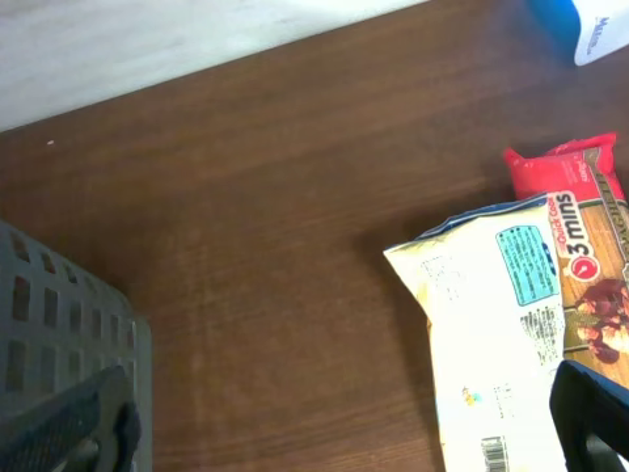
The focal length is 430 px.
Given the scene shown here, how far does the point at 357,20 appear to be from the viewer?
486 millimetres

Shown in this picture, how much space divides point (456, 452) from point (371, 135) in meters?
0.29

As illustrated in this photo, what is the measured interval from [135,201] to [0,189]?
177mm

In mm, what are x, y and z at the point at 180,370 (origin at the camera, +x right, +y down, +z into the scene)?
(-118, 119, 383)

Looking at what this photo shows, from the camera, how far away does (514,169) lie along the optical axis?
355 millimetres

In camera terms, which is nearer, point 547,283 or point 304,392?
point 547,283

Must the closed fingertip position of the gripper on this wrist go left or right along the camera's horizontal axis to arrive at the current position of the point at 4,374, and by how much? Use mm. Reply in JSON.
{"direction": "left", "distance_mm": 157}

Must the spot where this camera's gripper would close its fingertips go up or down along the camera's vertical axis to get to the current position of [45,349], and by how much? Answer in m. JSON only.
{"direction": "down", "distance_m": 0.030}

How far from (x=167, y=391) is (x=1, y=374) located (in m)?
0.18

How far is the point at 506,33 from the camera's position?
1.435ft

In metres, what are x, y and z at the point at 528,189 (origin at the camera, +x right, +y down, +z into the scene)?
(0.179, -0.039, 0.342)

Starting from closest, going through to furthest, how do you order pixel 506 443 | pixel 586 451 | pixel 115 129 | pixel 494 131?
pixel 586 451 < pixel 506 443 < pixel 494 131 < pixel 115 129

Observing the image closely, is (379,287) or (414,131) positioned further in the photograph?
(414,131)

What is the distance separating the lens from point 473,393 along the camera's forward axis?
0.30m

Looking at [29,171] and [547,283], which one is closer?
[547,283]

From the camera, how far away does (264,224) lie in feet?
1.37

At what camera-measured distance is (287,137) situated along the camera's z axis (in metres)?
0.45

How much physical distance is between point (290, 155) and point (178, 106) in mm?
156

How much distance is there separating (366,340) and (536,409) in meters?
0.14

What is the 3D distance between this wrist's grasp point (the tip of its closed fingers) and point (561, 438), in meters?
0.05

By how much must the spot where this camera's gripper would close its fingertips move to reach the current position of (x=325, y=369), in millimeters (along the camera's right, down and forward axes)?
(4, 77, 261)

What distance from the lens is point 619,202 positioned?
1.038 ft

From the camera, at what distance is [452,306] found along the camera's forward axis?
314 mm

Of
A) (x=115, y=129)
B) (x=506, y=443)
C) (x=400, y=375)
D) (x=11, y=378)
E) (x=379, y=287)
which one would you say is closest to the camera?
(x=11, y=378)

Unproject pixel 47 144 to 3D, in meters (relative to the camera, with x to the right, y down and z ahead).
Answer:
(-0.311, -0.107, 0.519)

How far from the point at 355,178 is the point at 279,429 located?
233 mm

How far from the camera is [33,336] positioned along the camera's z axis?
243 millimetres
